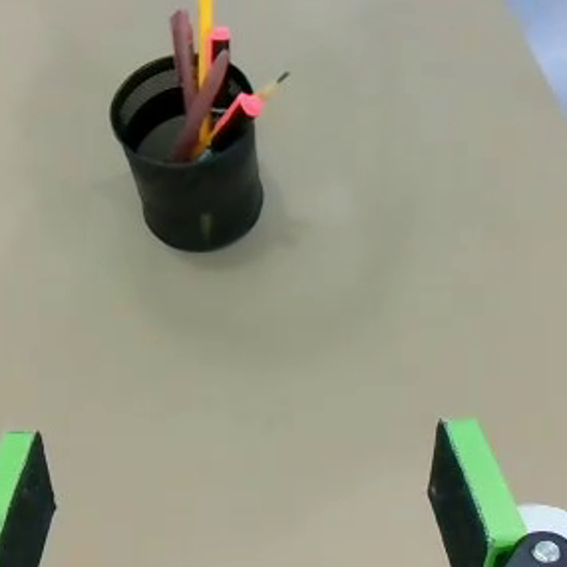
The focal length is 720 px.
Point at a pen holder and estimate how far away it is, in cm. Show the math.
Position in the image: (203, 201)
Edge pixels: (160, 61), (224, 245)
Size in pixels = sqrt((224 - 160)**2 + (245 - 61)**2) = 195 px
Actual size ~ 12.2 cm
Distance = focal length * actual size / size in pixels = 720 * 12.2 / 195 = 45.0 cm
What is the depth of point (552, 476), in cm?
37.7
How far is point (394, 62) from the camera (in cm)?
53.6
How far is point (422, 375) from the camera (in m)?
0.42
